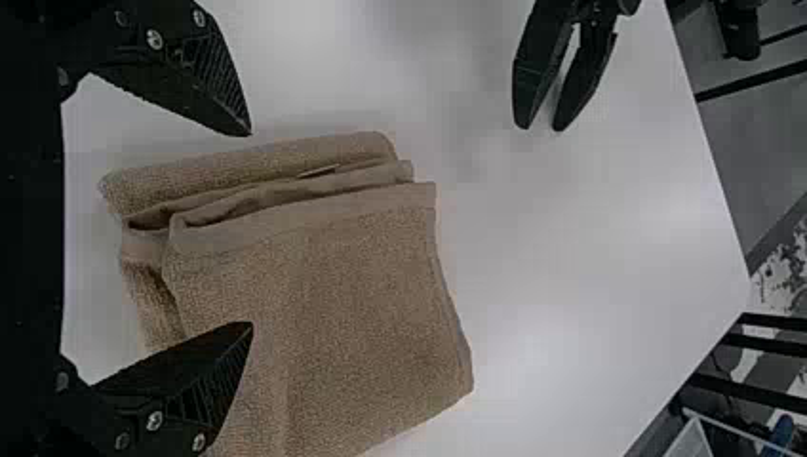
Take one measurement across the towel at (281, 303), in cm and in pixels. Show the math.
Actual size ~ 17.7 cm
Endpoints: (145, 332), (439, 271)
Apparent size = sqrt((439 - 145)**2 + (332 - 271)**2) = 300 px
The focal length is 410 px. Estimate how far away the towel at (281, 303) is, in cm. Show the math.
Distance = focal length * actual size / apparent size = 410 * 17.7 / 300 = 24.2 cm
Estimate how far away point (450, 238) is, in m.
0.343
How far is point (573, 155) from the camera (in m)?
0.419
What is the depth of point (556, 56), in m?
0.294
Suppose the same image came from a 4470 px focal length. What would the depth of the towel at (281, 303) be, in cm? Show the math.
Distance = focal length * actual size / apparent size = 4470 * 17.7 / 300 = 263.7 cm
